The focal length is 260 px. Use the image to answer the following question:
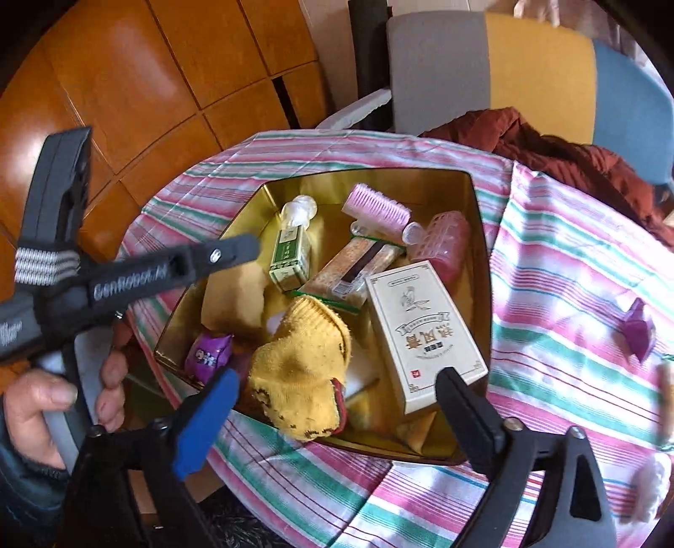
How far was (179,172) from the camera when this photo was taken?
28.25 inches

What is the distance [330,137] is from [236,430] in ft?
1.847

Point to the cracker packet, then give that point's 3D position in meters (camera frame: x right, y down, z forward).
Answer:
(352, 269), at (0.014, -0.022, 0.222)

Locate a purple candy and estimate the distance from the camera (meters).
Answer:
(208, 354), 0.211 meters

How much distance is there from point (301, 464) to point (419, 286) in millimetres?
159

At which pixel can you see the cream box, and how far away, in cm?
[422, 333], 14.9 cm

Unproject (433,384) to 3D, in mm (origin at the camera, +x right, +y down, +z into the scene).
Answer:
(53, 48, 128)

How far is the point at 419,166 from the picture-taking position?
348mm

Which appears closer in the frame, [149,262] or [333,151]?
[149,262]

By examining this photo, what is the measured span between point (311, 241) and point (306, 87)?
1170 mm

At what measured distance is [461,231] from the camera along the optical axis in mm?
210

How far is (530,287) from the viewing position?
0.662 feet

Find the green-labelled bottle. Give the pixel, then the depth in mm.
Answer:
(290,256), 253 mm

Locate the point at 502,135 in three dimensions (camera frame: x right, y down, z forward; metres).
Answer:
(0.353, -0.337, 0.385)

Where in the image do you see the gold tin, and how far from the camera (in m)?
(481, 236), 0.184 m

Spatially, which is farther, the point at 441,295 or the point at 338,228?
the point at 338,228

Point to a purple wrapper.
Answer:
(640,328)

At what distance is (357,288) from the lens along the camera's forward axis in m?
0.204

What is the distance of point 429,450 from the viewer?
0.509ft

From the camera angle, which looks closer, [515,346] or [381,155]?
[515,346]

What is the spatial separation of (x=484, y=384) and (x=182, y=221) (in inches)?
22.83

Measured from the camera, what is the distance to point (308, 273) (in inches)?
10.45

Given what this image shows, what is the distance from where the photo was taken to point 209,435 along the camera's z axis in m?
0.078
